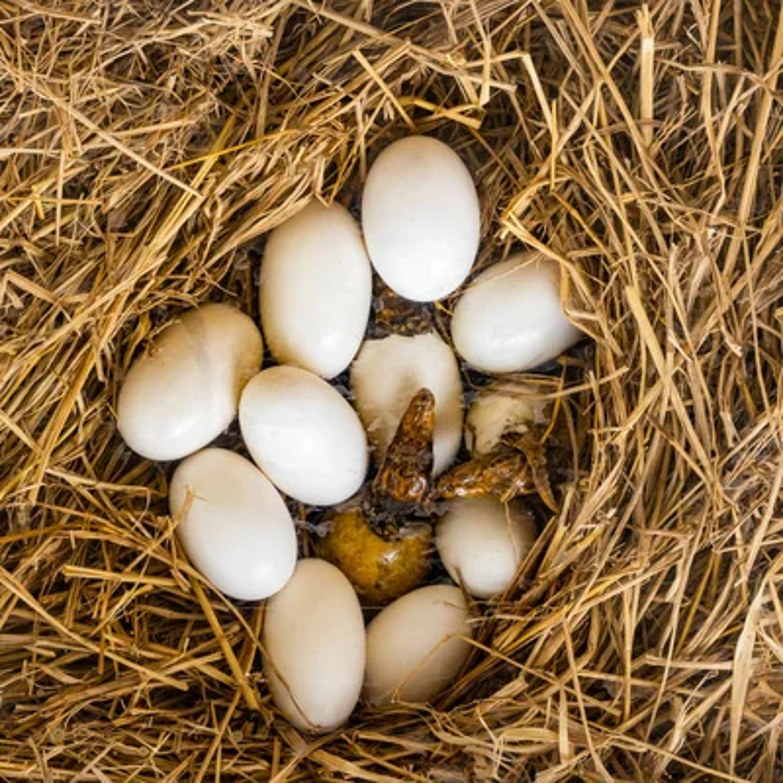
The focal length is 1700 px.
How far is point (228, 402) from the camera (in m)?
0.63
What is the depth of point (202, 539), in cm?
61.9
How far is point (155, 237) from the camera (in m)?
0.61
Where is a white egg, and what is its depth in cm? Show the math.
Location: (316, 290)
Edges: (314, 372), (320, 204)
Apparent size = √((320 - 314)² + (372 - 204)²) = 168 px
True size ≈ 6.2 cm
Distance = focal length · true size / apparent size = 1700 · 6.2 / 168 = 62.7 cm
